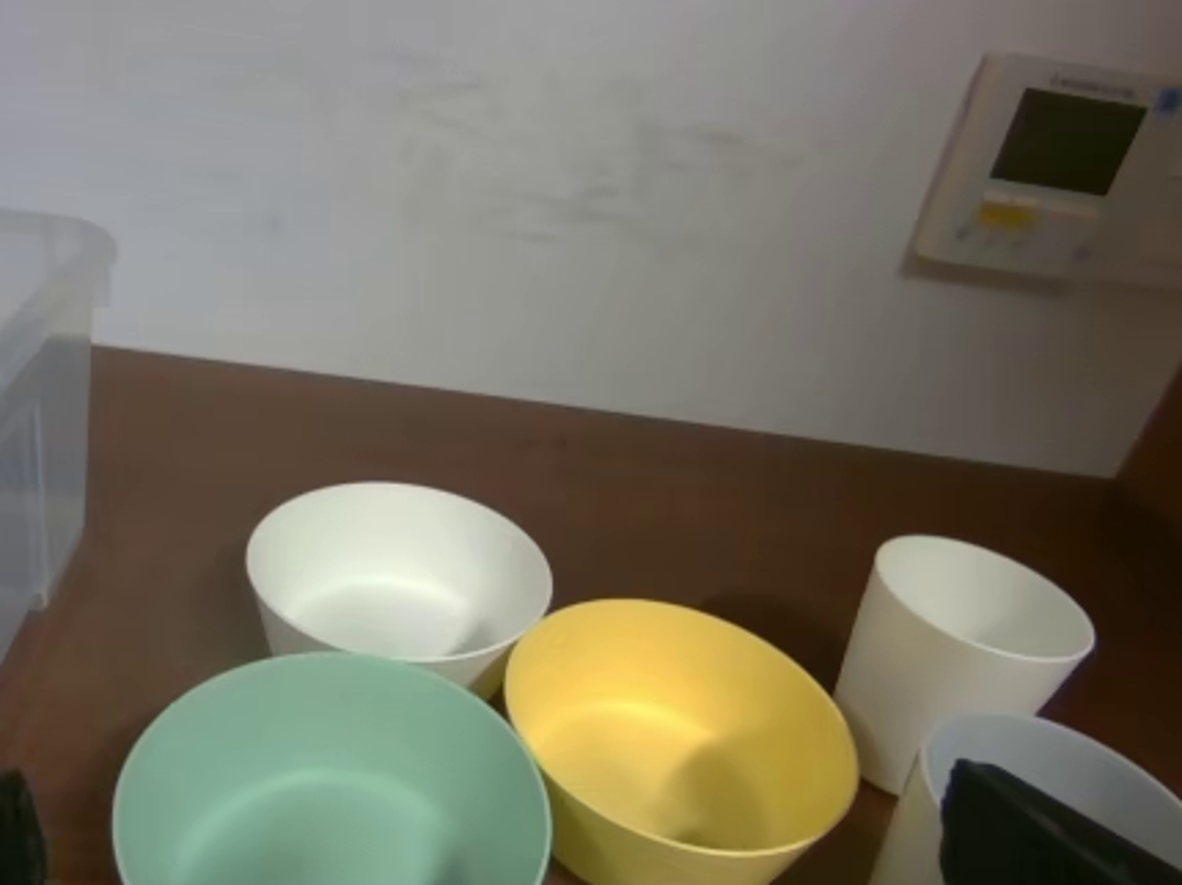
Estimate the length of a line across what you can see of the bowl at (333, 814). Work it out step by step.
Actual size ≈ 11.8 cm
Opposite edges: (114, 821), (548, 821)
Size in pixels = 548 − 114 = 434 px
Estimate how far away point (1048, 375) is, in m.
0.620
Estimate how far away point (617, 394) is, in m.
0.625
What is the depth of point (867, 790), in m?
0.344
